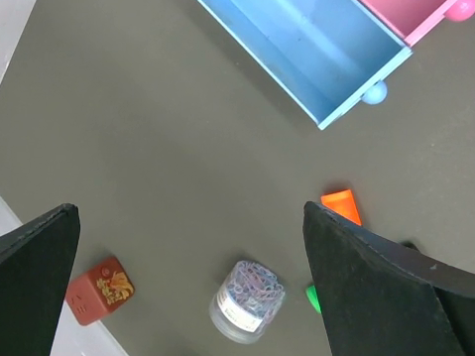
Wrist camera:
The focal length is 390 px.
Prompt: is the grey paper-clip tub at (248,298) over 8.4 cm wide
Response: no

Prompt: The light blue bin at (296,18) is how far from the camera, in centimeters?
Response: 33.6 cm

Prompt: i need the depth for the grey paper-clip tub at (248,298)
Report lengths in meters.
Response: 0.362 m

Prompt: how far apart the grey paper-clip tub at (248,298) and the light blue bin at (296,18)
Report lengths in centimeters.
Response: 25.8 cm

